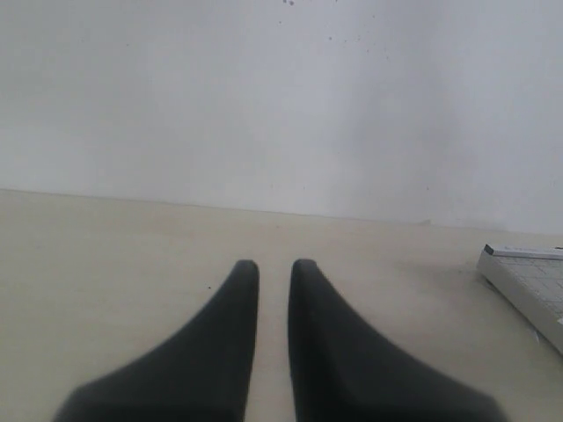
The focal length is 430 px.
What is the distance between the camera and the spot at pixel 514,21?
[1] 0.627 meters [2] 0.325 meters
1
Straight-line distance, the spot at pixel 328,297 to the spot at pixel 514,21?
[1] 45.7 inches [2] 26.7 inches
2
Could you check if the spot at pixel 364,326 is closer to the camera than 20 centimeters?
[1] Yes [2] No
1
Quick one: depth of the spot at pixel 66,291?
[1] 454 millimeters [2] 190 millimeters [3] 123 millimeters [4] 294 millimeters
1
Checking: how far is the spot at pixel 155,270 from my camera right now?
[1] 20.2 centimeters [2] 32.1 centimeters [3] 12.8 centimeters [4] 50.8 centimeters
4
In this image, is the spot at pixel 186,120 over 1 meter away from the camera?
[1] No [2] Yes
1
